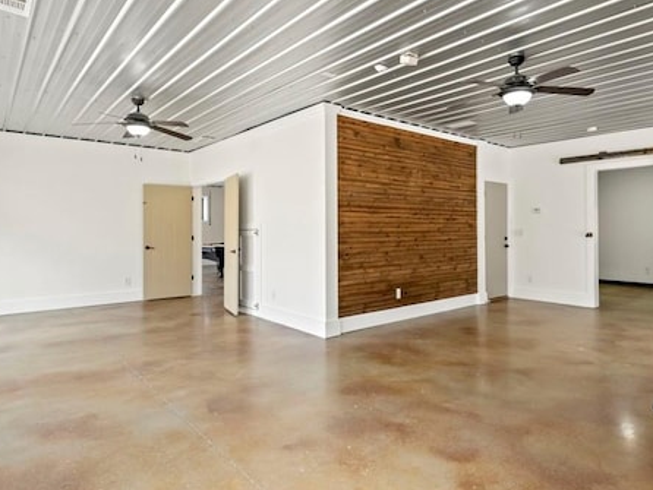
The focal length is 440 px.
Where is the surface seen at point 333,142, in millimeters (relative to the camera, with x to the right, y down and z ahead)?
(101, -1265, 5418)

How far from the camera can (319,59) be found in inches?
157

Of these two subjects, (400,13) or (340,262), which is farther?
(340,262)

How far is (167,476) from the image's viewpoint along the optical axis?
8.45 ft

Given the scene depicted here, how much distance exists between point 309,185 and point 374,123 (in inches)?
49.5

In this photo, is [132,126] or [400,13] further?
[132,126]

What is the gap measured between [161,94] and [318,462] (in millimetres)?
4329

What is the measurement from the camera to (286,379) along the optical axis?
13.2ft

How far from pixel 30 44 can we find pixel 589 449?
523 centimetres

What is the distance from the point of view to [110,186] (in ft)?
26.9

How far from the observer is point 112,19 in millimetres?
3422

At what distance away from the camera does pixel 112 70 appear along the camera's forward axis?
450 cm

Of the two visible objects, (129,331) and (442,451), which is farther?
(129,331)

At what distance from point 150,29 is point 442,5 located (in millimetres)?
2242

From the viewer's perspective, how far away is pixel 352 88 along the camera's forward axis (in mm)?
4836

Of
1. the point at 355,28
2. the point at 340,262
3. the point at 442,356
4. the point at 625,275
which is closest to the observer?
the point at 355,28

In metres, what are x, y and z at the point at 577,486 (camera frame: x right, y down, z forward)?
(1.30, 1.24, 2.23)

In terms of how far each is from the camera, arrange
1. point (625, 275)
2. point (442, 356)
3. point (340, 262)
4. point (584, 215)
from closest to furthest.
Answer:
point (442, 356) < point (340, 262) < point (584, 215) < point (625, 275)

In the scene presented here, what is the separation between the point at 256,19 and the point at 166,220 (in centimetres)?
610

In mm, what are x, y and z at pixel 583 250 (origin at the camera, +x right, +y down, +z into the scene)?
(4321, 95, 7034)

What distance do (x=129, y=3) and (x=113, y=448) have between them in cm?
291

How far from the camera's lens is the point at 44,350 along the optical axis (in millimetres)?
5282

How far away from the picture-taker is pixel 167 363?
465cm
